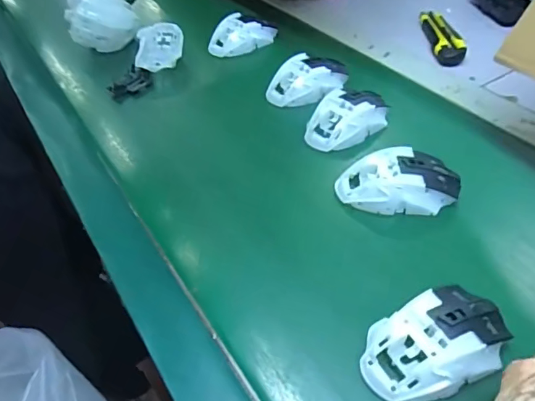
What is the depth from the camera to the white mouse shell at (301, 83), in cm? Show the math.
Opposite edges: (268, 102), (335, 60)
True size across the view ~ 10.4 cm
Size in the image = sqrt((335 - 268)**2 + (102 - 60)**2) = 79 px
Focal length ~ 440 px
Distance from the camera = focal length * true size / size in the image = 440 * 10.4 / 79 = 57.9 cm
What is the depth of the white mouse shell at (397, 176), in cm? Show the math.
Opposite edges: (334, 183), (460, 186)
True size across the view ~ 12.7 cm
Size in the image = sqrt((460 - 334)**2 + (186 - 183)**2) = 126 px
Distance from the camera = focal length * true size / size in the image = 440 * 12.7 / 126 = 44.3 cm
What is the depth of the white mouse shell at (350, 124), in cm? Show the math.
Opposite edges: (306, 124), (387, 123)
True size across the view ~ 9.6 cm
Size in the image = sqrt((387 - 306)**2 + (124 - 123)**2) = 81 px
Distance from the camera = focal length * true size / size in the image = 440 * 9.6 / 81 = 52.1 cm
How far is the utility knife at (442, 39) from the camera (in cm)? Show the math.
Opposite edges: (430, 11), (455, 66)
True size across the view ~ 8.8 cm
Size in the image = sqrt((455 - 430)**2 + (66 - 11)**2) = 60 px
Distance from the camera = focal length * true size / size in the image = 440 * 8.8 / 60 = 64.5 cm
